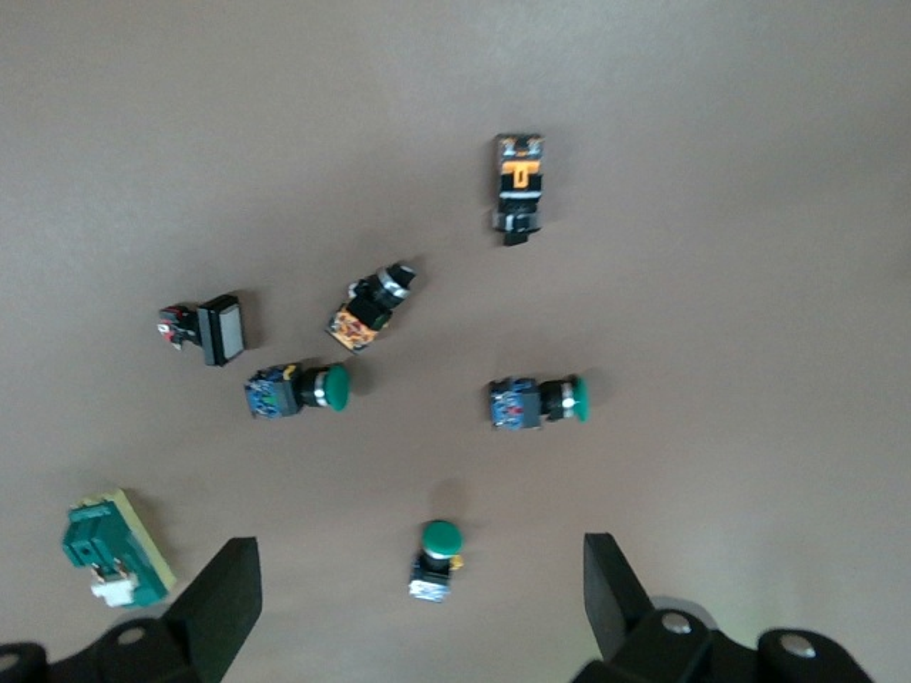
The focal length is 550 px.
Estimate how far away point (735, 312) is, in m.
0.44
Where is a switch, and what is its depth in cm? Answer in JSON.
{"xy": [110, 547], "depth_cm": 49.8}
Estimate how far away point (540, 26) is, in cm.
36.6
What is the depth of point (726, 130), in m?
0.39
